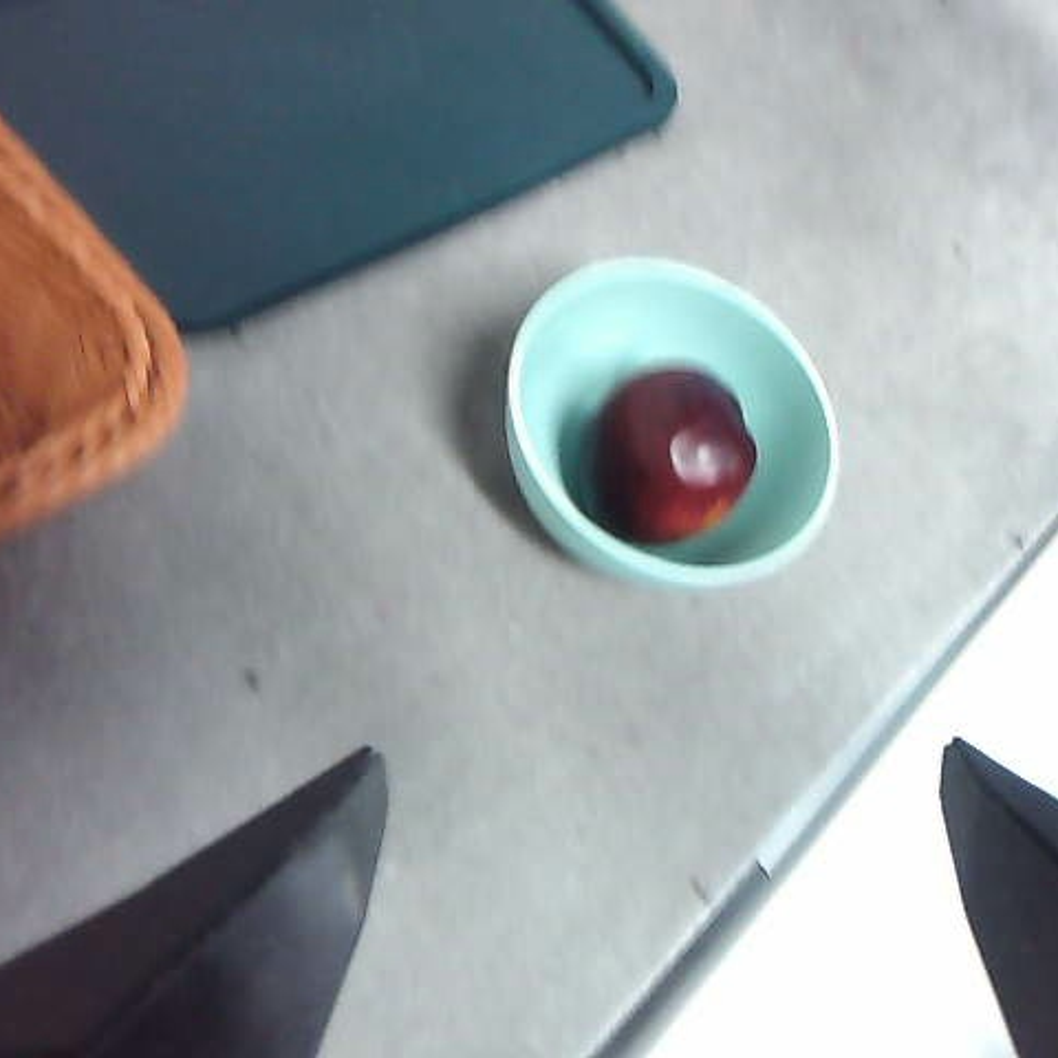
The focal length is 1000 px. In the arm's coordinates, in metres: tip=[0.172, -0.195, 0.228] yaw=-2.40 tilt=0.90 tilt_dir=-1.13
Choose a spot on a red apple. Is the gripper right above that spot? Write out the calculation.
Red apple: at (673, 441)
Where the gripper would land: (432, 945)
Offset right in the picture: about 0.054 m
Offset up in the picture: about 0.148 m
Picture right, in the arm's axes = (cos(yaw), sin(yaw)) = (cos(-2.40), sin(-2.40)) = (-0.737, -0.675)
Picture up, in the arm's axes = (-sin(yaw), cos(yaw)) = (0.675, -0.737)
Move = offset right * picture right + offset up * picture up = 0.054 * (-0.737, -0.675) + 0.148 * (0.675, -0.737) = (0.060, -0.146) m
Target = tip + move = (0.172, -0.195) + (0.060, -0.146) = (0.232, -0.341) m
Distance to move = sqrt(0.060^2 + (-0.146)^2) = 0.158 m
Lined up (within 0.02 m)? 0.158 >= 0.02, so no
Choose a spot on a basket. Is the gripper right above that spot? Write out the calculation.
Basket: at (65, 358)
Where the gripper would land: (432, 945)
Offset right in the picture: about -0.124 m
Offset up in the picture: about 0.145 m
Picture right, in the arm's axes = (cos(yaw), sin(yaw)) = (cos(-2.40), sin(-2.40)) = (-0.737, -0.675)
Picture up, in the arm's axes = (-sin(yaw), cos(yaw)) = (0.675, -0.737)
Move = offset right * picture right + offset up * picture up = -0.124 * (-0.737, -0.675) + 0.145 * (0.675, -0.737) = (0.189, -0.023) m
Target = tip + move = (0.172, -0.195) + (0.189, -0.023) = (0.361, -0.218) m
Distance to move = sqrt(0.189^2 + (-0.023)^2) = 0.190 m
Lined up (within 0.02 m)? 0.190 >= 0.02, so no
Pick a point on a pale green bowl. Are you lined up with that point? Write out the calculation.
Pale green bowl: at (622, 318)
Where the gripper would land: (432, 945)
Offset right in the picture: about 0.042 m
Offset up in the picture: about 0.212 m
Picture right, in the arm's axes = (cos(yaw), sin(yaw)) = (cos(-2.40), sin(-2.40)) = (-0.737, -0.675)
Picture up, in the arm's axes = (-sin(yaw), cos(yaw)) = (0.675, -0.737)
Move = offset right * picture right + offset up * picture up = 0.042 * (-0.737, -0.675) + 0.212 * (0.675, -0.737) = (0.112, -0.185) m
Target = tip + move = (0.172, -0.195) + (0.112, -0.185) = (0.284, -0.380) m
Distance to move = sqrt(0.112^2 + (-0.185)^2) = 0.216 m
Lined up (within 0.02 m)? 0.216 >= 0.02, so no
